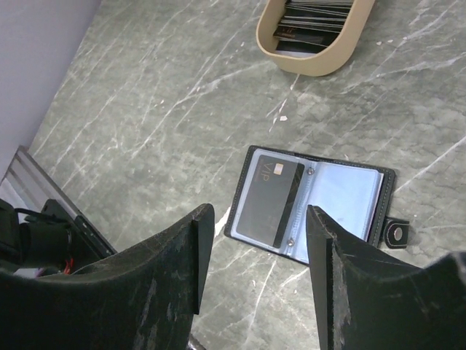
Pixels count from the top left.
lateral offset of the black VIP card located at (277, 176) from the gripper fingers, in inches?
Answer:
0.5 inches right
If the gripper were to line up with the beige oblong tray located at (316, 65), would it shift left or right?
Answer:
right
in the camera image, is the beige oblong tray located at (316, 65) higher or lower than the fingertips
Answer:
higher
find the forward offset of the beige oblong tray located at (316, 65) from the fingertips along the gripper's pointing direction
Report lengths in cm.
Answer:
20.2 centimeters
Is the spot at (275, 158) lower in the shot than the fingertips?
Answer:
no
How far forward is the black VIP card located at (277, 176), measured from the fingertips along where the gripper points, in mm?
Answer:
123 millimeters
